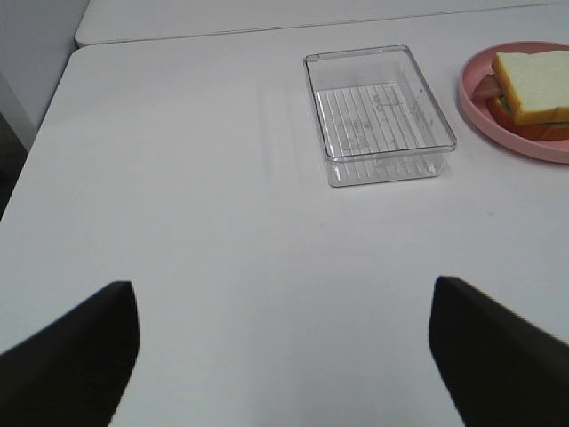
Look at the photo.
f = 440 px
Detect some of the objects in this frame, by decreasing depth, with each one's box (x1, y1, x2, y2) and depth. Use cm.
pink plate: [458, 41, 569, 164], 57.7 cm
sandwich: [482, 51, 569, 141], 47.7 cm

